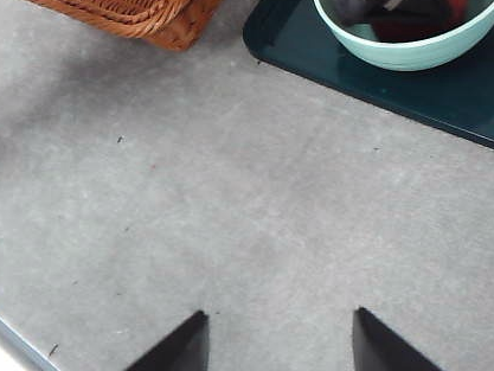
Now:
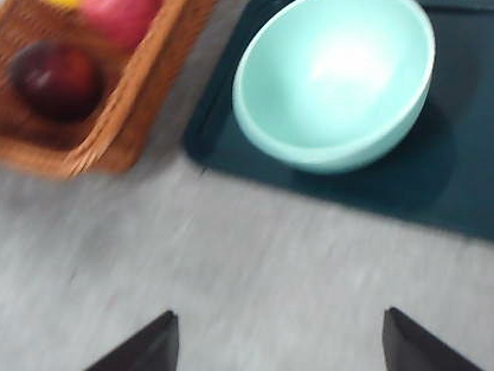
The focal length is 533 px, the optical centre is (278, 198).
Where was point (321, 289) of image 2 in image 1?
[360, 183]
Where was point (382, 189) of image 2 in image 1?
[437, 99]
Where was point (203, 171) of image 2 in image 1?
[258, 62]
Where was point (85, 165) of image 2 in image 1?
[150, 30]
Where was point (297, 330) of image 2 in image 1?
[331, 215]
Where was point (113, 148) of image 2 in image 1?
[177, 20]
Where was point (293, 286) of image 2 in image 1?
[333, 176]
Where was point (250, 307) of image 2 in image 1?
[288, 190]
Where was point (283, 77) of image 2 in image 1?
out of view
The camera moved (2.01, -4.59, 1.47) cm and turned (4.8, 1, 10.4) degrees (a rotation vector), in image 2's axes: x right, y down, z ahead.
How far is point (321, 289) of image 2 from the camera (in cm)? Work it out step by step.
Same point in image 1: (360, 183)
Lens distortion: small
With the camera's turn undone = (360, 183) rotated by (-4.8, -1, -10.4) degrees = (351, 214)
Disparity in y = 214 - 289 = -75 px
Pixels from centre = 214 - 198 = 16 px
Depth = (focal length × move down - pixels from centre × move ahead) / disparity = (533 × (-4.59) - 16 × 1.47) / (-75) = (-2446.47 - 23.52) / (-75) = -2469.99 / (-75) = 32.9 cm
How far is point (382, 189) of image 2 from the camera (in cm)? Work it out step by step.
Same point in image 1: (437, 99)
Lens distortion: small
With the camera's turn undone = (437, 99) rotated by (-4.8, -1, -10.4) degrees = (409, 119)
Disparity in y = 119 - 189 = -70 px
Pixels from centre = 119 - 198 = -79 px
Depth = (focal length × move down - pixels from centre × move ahead) / disparity = (533 × (-4.59) - (-79) × 1.47) / (-70) = (-2446.47 - (-116.13)) / (-70) = -2330.34 / (-70) = 33.3 cm
